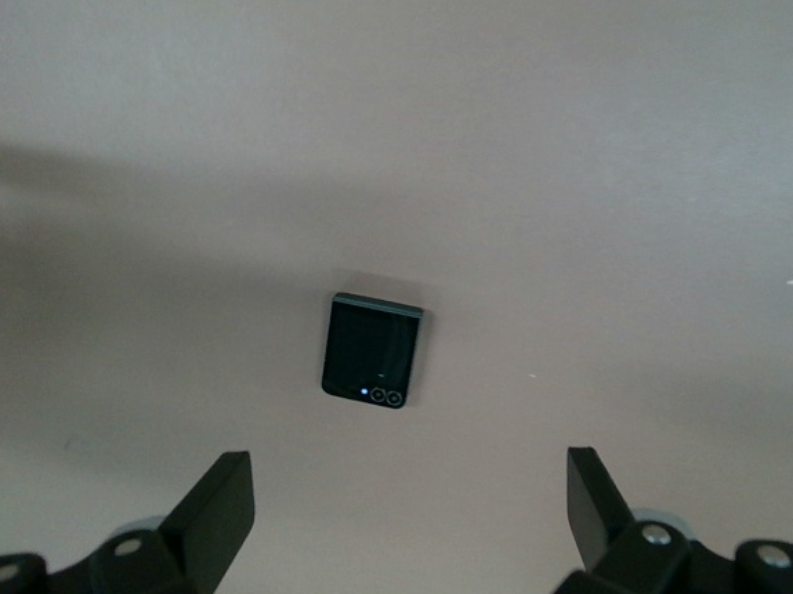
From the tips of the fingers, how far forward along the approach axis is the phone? 258 mm
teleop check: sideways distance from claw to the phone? Left: 46 mm
